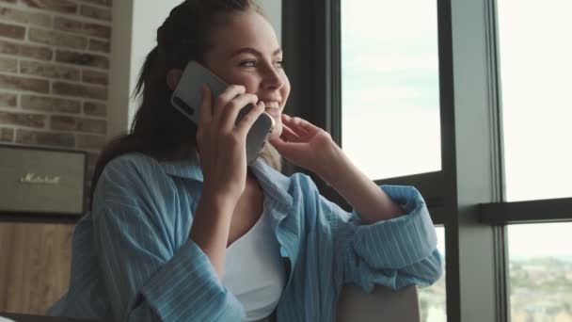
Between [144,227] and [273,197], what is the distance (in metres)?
0.35

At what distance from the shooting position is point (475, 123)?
1.97m

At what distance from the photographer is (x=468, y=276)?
1907 millimetres

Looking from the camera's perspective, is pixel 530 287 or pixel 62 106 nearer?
pixel 530 287

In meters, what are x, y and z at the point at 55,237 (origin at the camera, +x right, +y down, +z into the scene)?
(-0.93, 0.31, 2.67)

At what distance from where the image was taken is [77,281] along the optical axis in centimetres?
122

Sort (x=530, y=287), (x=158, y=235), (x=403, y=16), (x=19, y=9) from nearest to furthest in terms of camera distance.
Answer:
(x=158, y=235) < (x=530, y=287) < (x=403, y=16) < (x=19, y=9)

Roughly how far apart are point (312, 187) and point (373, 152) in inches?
41.9

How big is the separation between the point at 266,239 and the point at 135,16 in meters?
1.86

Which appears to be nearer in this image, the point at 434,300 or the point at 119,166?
the point at 119,166

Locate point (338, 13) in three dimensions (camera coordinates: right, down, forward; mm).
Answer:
(224, -632, 2822)

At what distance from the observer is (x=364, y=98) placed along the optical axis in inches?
103

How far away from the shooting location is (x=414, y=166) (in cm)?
228

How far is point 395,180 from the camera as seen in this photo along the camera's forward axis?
7.53ft

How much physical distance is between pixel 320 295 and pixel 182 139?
0.45 m

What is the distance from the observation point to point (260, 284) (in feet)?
4.27

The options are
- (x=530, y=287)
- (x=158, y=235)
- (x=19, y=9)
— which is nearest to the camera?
(x=158, y=235)

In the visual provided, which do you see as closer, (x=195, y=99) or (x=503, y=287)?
(x=195, y=99)

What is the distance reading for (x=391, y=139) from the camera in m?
2.42

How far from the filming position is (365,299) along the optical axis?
127cm

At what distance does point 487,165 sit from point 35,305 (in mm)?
1797

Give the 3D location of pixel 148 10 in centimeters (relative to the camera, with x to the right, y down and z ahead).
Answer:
(-62, -67, 295)

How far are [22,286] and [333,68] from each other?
1.54 m
